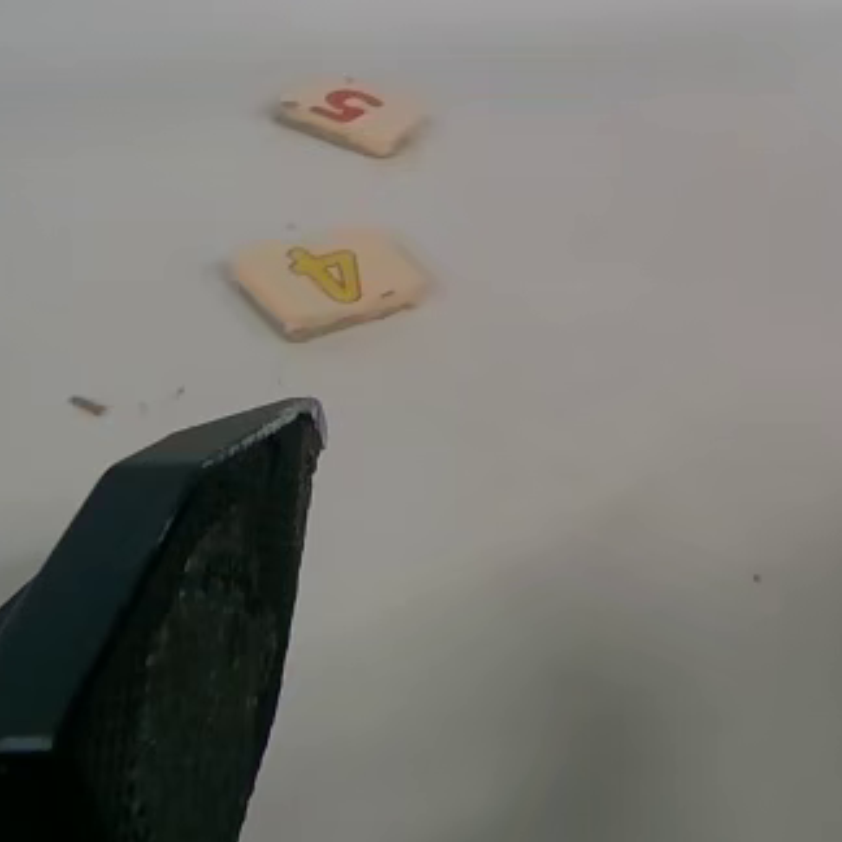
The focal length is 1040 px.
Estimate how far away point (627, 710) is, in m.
0.156
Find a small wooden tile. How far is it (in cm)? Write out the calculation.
Pixel: (349, 276)
Edge pixels: (253, 299), (405, 256)
Span in pixels = √((405 - 253)² + (299 - 256)²) = 158 px
Physical span ≈ 3.6 cm
Distance = focal length × physical span / span in pixels = 1040 × 3.6 / 158 = 23.7 cm
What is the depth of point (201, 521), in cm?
7.2
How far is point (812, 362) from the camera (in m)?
0.249
